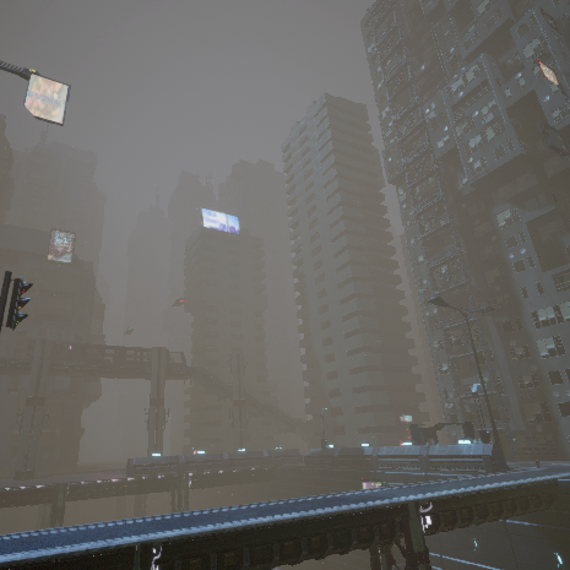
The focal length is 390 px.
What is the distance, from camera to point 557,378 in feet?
134

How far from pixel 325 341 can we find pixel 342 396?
34.9 feet

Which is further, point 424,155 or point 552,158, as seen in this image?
point 424,155

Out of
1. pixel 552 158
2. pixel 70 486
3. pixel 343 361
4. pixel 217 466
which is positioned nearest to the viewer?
pixel 70 486

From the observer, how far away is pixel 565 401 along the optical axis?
130 ft

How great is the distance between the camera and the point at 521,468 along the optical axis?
32.8 metres

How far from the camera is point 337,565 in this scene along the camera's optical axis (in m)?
41.2

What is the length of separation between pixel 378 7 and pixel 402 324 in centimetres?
5379

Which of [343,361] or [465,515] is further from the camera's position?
[343,361]

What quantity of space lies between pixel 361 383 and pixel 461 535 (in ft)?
102

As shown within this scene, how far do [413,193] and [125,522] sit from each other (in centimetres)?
5239

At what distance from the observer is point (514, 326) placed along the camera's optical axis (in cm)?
4469

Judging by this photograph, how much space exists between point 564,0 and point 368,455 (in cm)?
5281

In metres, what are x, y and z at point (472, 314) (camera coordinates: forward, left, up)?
(46.07, -20.78, -3.38)

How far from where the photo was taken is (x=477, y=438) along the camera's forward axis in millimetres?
47104

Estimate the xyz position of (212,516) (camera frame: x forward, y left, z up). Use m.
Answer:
(16.19, 3.11, -9.81)

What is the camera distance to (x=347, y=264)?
2746 inches

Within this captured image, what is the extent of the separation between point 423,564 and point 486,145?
1717 inches

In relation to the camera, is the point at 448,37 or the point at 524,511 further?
the point at 448,37

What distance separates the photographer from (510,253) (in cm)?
4615

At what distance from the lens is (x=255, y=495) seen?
5695 cm

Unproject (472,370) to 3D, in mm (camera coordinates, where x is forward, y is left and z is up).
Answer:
(49444, -22358, -10445)

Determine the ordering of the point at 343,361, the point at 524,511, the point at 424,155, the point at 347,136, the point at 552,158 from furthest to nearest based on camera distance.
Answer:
1. the point at 347,136
2. the point at 343,361
3. the point at 424,155
4. the point at 552,158
5. the point at 524,511
